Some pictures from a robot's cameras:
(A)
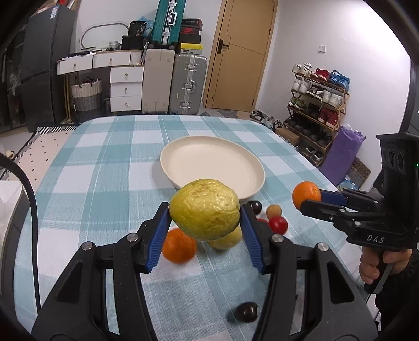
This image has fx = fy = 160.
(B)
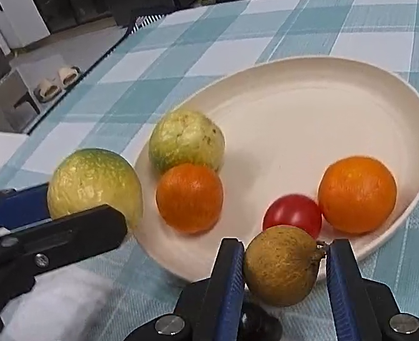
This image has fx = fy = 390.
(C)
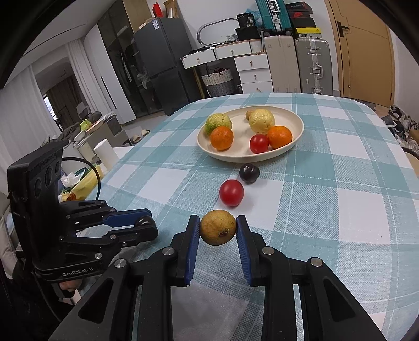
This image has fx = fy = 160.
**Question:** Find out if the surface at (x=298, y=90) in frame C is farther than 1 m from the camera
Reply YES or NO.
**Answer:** YES

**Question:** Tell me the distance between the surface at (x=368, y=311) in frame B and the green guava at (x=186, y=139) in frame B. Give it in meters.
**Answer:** 0.17 m

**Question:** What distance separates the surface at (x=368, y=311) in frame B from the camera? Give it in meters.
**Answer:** 0.08 m

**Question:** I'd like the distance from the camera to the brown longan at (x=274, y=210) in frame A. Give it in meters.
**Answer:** 0.22 m

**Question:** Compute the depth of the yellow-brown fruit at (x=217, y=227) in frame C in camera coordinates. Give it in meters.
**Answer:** 0.11 m

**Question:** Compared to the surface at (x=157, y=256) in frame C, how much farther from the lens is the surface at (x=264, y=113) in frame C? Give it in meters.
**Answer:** 0.17 m

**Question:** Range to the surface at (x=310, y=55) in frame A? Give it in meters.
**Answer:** 1.31 m

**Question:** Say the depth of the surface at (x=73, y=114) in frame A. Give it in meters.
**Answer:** 1.27 m

